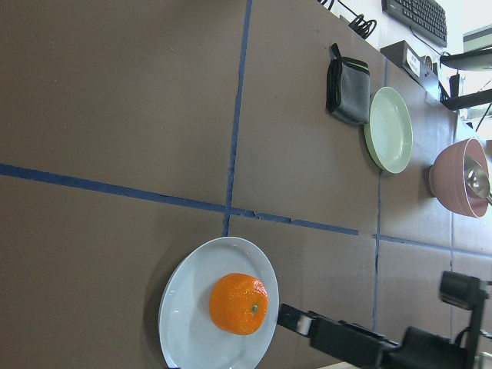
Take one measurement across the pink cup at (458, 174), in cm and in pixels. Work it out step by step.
Actual span ≈ 17.6 cm
Edge pixels: (458, 212), (459, 142)
Span in the image = sqrt((459 - 458)^2 + (212 - 142)^2) = 70 px
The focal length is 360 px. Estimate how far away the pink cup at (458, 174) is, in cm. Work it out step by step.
Distance = focal length * actual span / span in the image = 360 * 17.6 / 70 = 90.5 cm
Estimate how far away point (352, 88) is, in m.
0.67
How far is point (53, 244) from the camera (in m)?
0.35
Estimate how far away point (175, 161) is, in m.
0.44
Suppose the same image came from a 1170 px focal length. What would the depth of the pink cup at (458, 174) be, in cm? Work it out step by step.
Distance = focal length * actual span / span in the image = 1170 * 17.6 / 70 = 294.2 cm
